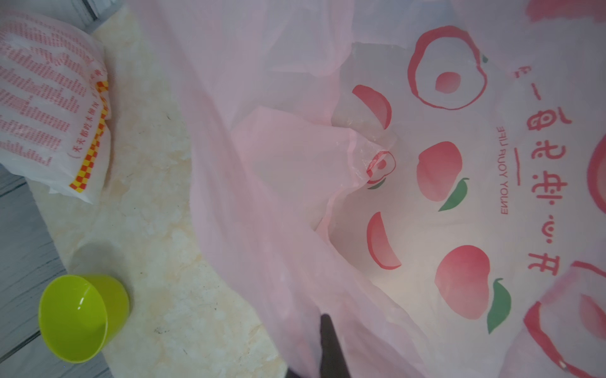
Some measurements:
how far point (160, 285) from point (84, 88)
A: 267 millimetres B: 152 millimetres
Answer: A
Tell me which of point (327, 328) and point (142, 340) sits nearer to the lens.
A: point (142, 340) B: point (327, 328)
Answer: B
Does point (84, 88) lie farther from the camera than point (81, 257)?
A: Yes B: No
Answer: B
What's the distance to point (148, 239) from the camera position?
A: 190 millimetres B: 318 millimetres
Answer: B
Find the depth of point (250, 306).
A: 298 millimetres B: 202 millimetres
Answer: A
